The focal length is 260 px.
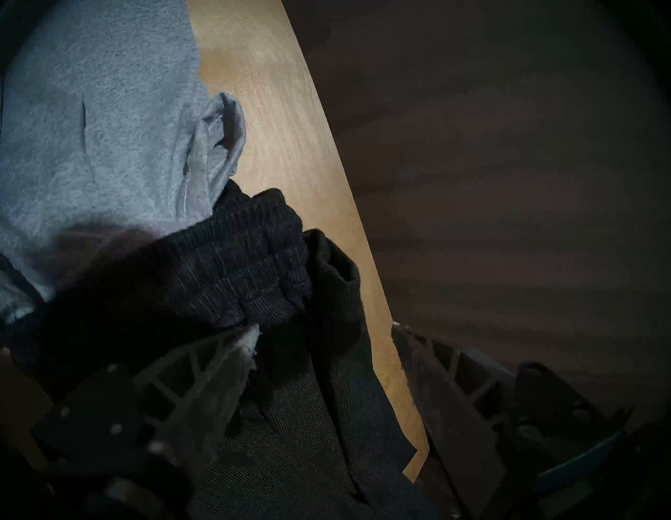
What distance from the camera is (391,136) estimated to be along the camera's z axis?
720 millimetres

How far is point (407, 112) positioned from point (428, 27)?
214 millimetres

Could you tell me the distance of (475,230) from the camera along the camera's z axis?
0.71 m

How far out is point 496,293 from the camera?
30.45 inches

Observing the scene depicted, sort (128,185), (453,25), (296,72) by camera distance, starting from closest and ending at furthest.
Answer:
1. (128,185)
2. (296,72)
3. (453,25)

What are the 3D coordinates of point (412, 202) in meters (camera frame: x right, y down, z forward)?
(0.257, -0.176, 0.792)

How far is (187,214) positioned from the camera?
0.389 ft

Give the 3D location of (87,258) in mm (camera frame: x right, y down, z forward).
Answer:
(-96, 0, 85)

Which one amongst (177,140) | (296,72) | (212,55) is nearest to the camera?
(177,140)

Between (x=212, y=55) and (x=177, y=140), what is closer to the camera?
(x=177, y=140)

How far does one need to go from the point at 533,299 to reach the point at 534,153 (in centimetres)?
43.5

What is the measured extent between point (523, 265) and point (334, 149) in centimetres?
70.3

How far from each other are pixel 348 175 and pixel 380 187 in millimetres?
124

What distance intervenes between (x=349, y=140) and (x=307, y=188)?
665 mm

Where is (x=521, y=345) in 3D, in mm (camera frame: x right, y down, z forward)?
(673, 306, 812)

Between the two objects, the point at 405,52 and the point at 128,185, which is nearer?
the point at 128,185

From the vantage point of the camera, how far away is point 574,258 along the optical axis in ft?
1.88

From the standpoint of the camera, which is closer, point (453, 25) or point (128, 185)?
point (128, 185)

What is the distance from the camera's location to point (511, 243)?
668 mm

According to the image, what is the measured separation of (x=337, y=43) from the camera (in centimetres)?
64.8

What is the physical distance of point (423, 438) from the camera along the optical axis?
0.47 metres

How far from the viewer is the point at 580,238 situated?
0.54 metres

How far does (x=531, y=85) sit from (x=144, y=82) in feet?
2.30
